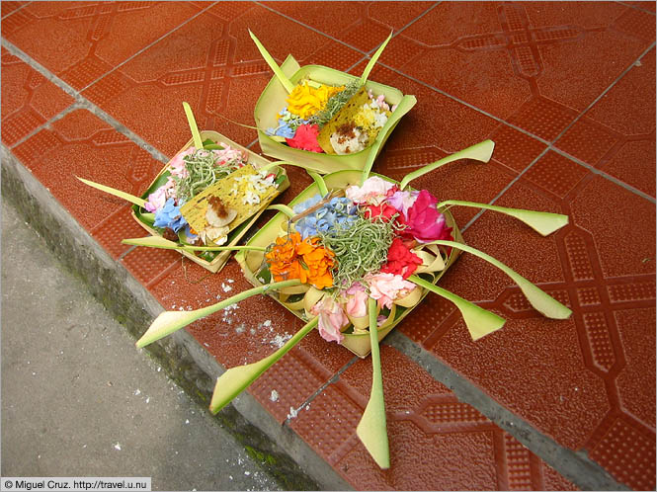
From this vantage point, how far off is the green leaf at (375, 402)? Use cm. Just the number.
65.5
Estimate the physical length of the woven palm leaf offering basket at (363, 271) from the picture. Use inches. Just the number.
14.8
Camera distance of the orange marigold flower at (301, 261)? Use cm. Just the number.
72.1
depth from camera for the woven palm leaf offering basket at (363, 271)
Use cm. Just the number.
72.1
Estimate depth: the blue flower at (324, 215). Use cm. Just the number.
74.1
